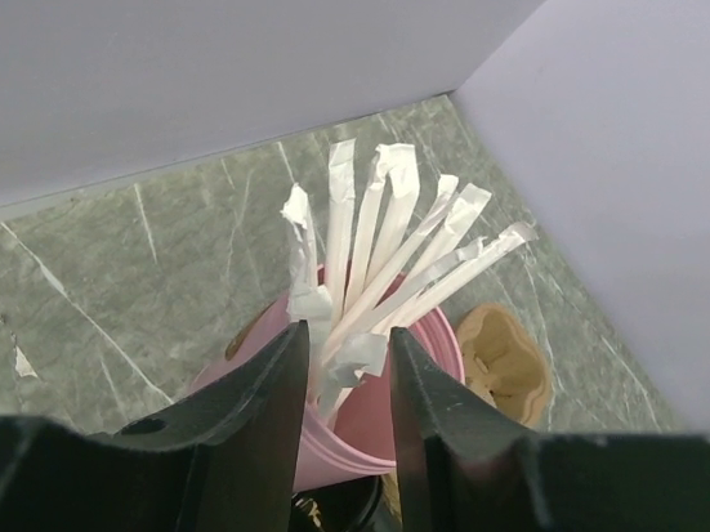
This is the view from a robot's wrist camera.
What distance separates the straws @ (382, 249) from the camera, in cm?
24.1 centimetres or so.
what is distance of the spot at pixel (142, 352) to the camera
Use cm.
Depth: 33.5 centimetres.
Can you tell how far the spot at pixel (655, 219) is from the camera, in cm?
Maybe 64.2 centimetres.
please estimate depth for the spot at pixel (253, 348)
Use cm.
Its depth is about 25.3 centimetres.
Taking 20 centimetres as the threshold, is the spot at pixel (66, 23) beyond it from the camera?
yes
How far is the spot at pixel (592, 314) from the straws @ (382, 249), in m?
Looks like 0.533 metres.
